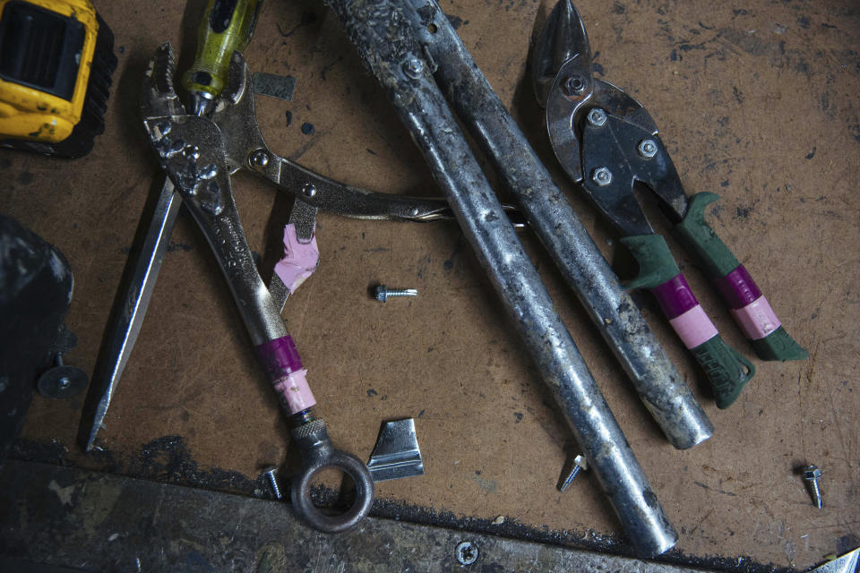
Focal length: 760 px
| the tool with ring end located at (245, 284) measured length | 0.288 meters |
| true width of the metal ring handle located at (348, 469) | 0.045 meters |
| longest extent of the green snips handle located at (689, 317) | 0.106 meters |
| real distance the tool with ring end located at (245, 284) to the green snips handle located at (689, 317) | 0.250 meters |
